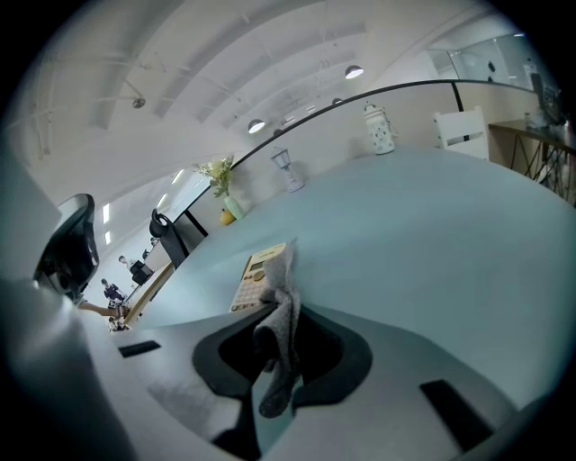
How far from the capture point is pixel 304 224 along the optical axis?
0.264 metres

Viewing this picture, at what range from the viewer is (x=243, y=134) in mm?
4724

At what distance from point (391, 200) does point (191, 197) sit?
20.201 feet

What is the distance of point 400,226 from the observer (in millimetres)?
140

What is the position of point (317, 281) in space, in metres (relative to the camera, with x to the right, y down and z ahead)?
(0.033, 0.051, 0.144)

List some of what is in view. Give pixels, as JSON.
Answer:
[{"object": "grey cloth", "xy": [281, 331]}]

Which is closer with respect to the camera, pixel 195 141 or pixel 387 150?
pixel 387 150

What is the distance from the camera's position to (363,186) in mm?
272

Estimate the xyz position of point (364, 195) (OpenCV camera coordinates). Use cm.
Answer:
(15.0, -7.6, 23.8)

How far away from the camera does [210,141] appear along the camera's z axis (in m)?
3.298

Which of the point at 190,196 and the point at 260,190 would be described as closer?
the point at 260,190

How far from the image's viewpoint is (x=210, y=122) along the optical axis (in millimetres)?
3203

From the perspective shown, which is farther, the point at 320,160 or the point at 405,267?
the point at 320,160

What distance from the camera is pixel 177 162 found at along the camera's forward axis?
7.920 ft

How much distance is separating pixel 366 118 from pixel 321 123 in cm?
19.1

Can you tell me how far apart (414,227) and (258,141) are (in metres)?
6.554

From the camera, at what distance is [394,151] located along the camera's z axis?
0.372 meters

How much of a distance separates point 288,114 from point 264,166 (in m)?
5.831
